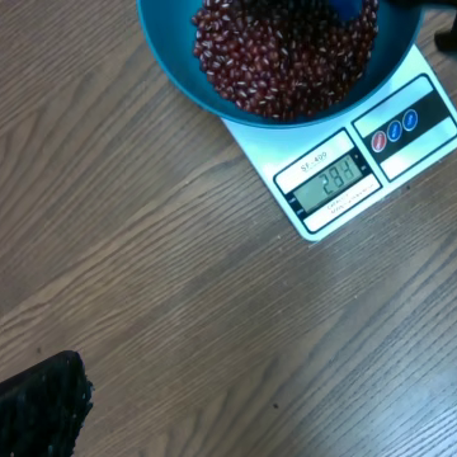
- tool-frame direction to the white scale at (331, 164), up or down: Down
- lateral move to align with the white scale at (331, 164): Right by 3.3cm
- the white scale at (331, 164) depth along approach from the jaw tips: 23.9cm
